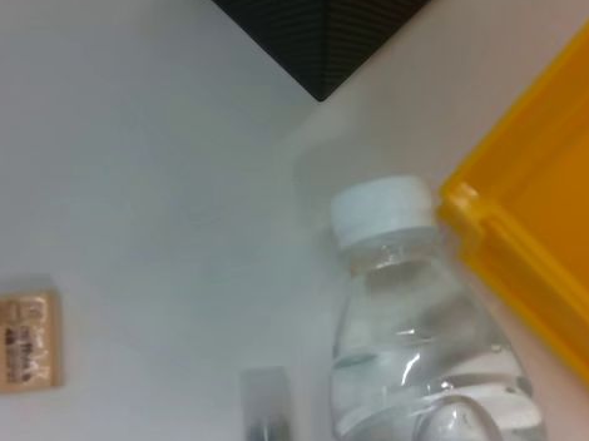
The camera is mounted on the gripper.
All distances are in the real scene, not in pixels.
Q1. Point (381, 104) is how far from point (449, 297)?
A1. 0.078 m

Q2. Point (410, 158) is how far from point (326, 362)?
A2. 0.078 m

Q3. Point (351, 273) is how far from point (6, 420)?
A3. 0.124 m

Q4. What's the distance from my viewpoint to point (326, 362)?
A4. 0.254 m

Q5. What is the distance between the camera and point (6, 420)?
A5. 0.250 m

